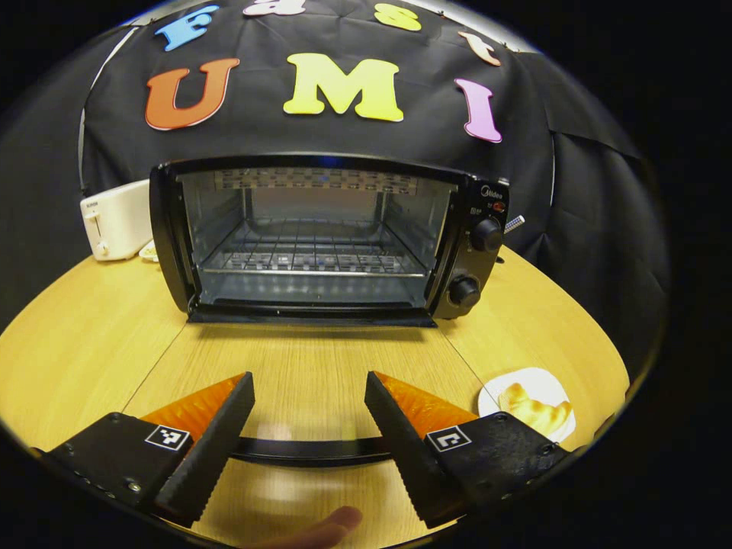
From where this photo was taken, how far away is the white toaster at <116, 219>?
~25.3 centimetres
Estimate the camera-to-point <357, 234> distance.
~40.9 centimetres
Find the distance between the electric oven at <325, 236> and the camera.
~39.3 centimetres
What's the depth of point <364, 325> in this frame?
~25.7 centimetres
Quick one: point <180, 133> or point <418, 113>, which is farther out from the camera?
point <418, 113>
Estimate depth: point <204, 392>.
~9.5 centimetres
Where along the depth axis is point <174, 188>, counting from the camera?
~14.5 centimetres
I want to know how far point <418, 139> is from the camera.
~61.4 centimetres
